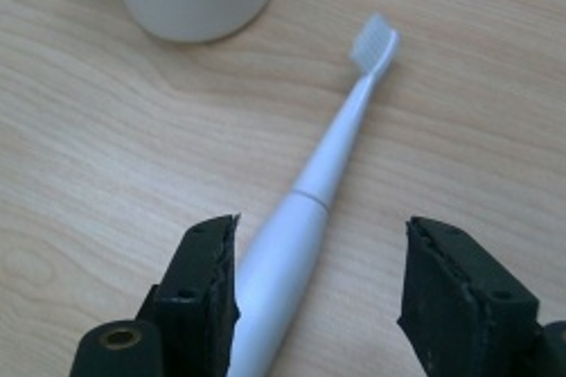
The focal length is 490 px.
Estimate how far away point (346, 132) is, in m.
0.185
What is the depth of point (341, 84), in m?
0.203
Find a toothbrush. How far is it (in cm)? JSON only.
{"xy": [303, 224], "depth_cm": 16.8}
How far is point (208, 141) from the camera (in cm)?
20.0
